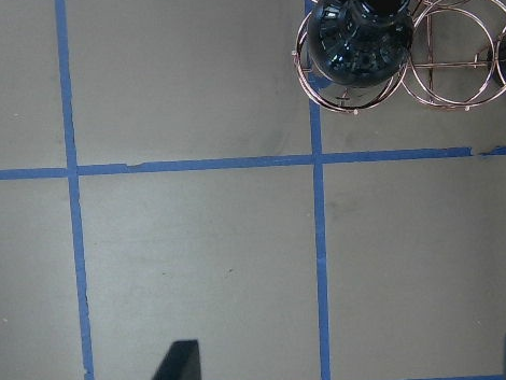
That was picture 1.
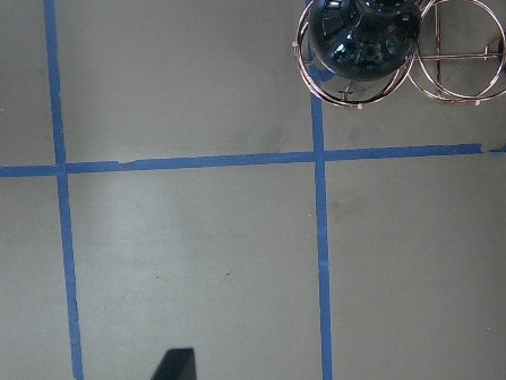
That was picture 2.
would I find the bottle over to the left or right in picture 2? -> right
